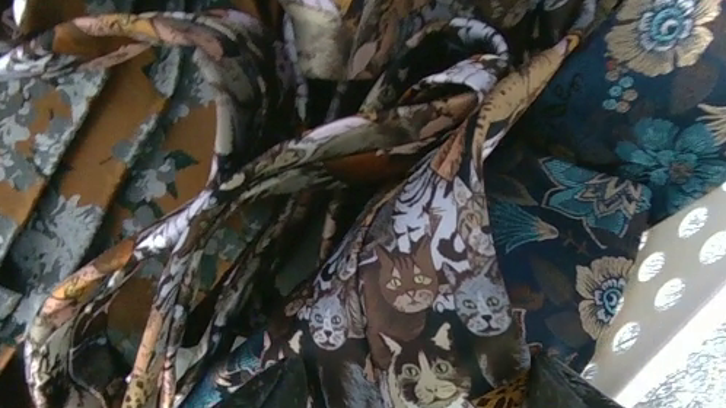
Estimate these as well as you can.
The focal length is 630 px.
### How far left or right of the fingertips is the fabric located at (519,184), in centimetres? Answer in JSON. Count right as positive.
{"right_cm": 2.5}

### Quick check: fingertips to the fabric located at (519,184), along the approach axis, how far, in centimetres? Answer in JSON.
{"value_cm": 3.8}

